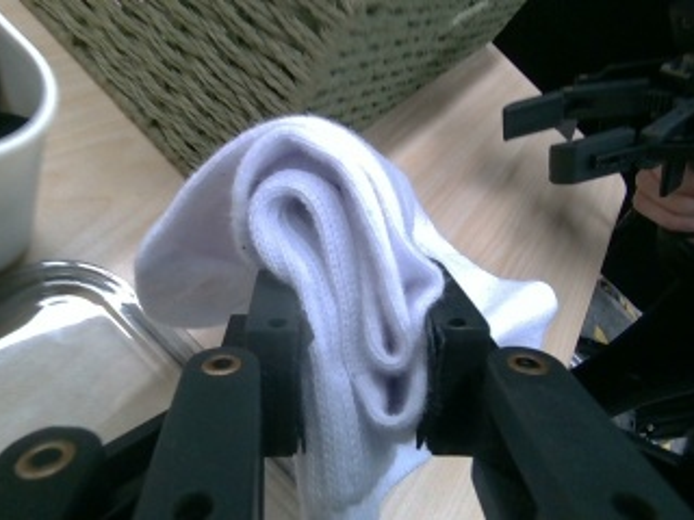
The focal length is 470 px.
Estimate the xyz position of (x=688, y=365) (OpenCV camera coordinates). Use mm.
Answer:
(306, 95, 451)

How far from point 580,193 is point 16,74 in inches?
16.56

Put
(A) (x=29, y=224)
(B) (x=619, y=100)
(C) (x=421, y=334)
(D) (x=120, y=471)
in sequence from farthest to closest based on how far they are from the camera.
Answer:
1. (B) (x=619, y=100)
2. (A) (x=29, y=224)
3. (C) (x=421, y=334)
4. (D) (x=120, y=471)

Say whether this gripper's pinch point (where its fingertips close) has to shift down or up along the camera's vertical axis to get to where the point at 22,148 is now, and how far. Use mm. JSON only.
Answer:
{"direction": "up", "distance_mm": 36}

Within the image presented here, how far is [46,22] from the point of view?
0.702 feet

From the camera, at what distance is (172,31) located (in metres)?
0.177

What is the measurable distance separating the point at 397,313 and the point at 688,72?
30.2 centimetres

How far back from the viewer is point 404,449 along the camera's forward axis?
8.9 centimetres

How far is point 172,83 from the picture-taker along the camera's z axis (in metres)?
0.192

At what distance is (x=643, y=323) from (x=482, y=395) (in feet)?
1.534

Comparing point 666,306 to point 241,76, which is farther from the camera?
point 666,306

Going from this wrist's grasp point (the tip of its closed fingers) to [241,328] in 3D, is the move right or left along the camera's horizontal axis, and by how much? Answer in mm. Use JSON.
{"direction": "left", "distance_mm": 18}

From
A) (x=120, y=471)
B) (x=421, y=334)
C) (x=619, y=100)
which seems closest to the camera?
(x=120, y=471)

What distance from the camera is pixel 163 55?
0.607 ft

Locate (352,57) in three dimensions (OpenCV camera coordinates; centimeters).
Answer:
(0.2, -7.7, 18.0)

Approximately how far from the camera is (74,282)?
17.0 cm

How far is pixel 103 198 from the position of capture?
194 millimetres

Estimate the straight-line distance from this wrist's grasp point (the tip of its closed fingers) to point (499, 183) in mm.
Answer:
285

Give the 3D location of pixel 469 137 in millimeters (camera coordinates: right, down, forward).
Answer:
(93, -95, 374)

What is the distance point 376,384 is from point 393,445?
0.012m

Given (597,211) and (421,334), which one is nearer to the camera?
(421,334)

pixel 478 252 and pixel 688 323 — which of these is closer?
pixel 478 252

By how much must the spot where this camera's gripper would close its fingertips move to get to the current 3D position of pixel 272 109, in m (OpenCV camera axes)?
(-0.027, -0.063, 0.057)

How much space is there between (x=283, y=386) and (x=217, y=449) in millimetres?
24

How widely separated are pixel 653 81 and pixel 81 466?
36.2 cm

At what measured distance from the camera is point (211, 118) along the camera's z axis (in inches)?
7.53

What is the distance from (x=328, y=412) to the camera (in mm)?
82
